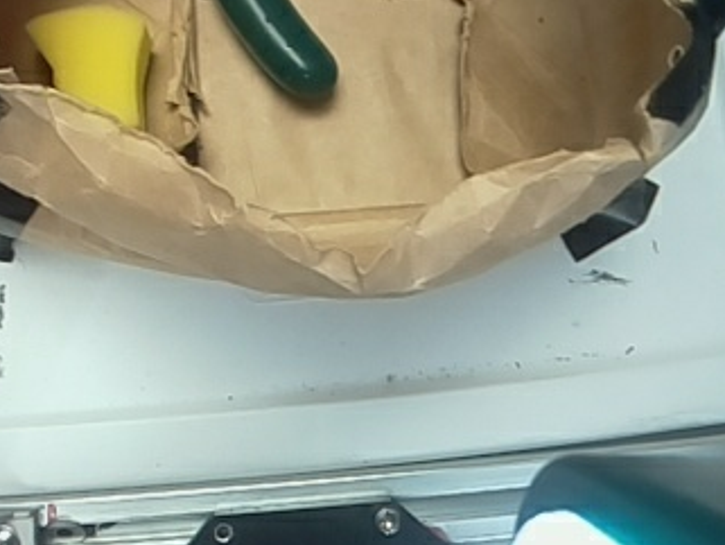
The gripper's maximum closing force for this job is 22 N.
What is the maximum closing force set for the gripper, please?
22 N

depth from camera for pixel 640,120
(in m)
It's 0.182 metres away.

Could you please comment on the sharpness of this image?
Slightly soft and blurry

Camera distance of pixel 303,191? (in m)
I'd say 0.282 metres.

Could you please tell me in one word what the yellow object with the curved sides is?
Sponge

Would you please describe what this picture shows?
An open brown paper bag holding a yellow sponge and a rounded dark green object sits on a white surface, with black tape at its sides and metal and black hardware along the bottom of the view.

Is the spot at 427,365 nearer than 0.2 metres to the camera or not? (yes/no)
no

